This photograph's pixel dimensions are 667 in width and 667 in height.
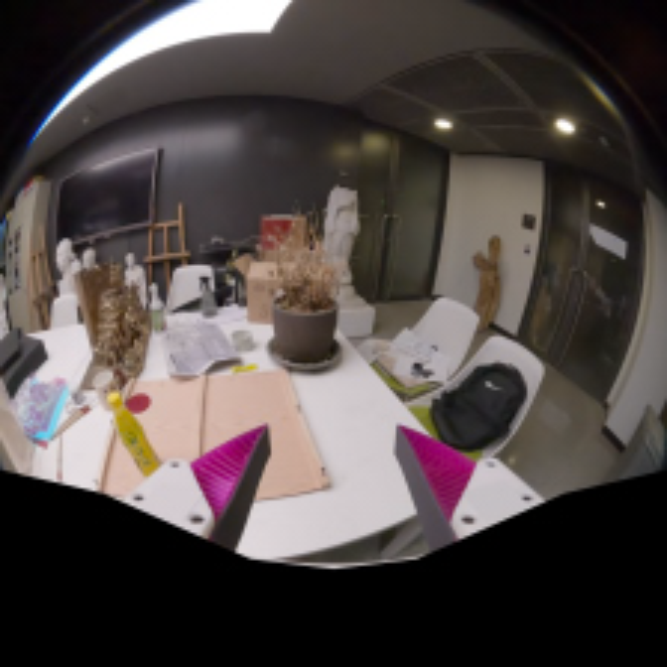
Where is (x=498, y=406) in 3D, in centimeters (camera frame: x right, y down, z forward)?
(69.0, 30.9, 89.9)

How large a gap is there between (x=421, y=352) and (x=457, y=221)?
3.258 m

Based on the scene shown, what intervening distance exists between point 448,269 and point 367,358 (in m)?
3.302

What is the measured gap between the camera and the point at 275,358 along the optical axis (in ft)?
2.862

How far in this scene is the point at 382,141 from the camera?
281.1cm

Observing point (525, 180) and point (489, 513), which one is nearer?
point (489, 513)

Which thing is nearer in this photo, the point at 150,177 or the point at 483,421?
the point at 483,421

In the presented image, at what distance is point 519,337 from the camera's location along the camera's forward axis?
120.18 inches

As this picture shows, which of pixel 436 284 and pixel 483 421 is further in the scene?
pixel 436 284

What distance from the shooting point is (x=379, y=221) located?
3.357 meters

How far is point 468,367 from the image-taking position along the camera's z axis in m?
1.200

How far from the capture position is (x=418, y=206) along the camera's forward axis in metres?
3.525

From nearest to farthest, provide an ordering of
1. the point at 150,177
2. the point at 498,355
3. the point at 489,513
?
the point at 489,513 < the point at 498,355 < the point at 150,177

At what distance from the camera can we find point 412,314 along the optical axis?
11.989ft

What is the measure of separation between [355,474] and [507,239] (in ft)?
12.514

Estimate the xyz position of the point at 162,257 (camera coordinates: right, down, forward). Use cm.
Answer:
(-175.5, -76.8, 215.4)

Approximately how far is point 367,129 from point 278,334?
10.871 ft

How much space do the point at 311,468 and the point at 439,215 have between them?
4325 mm

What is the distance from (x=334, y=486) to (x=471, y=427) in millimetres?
740

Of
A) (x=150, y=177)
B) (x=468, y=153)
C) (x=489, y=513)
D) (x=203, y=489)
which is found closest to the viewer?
(x=489, y=513)

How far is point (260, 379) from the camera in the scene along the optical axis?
81.3 centimetres

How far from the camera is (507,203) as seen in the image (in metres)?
2.771

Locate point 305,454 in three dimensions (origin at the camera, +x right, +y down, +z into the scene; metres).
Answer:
(-0.068, 0.286, 0.565)
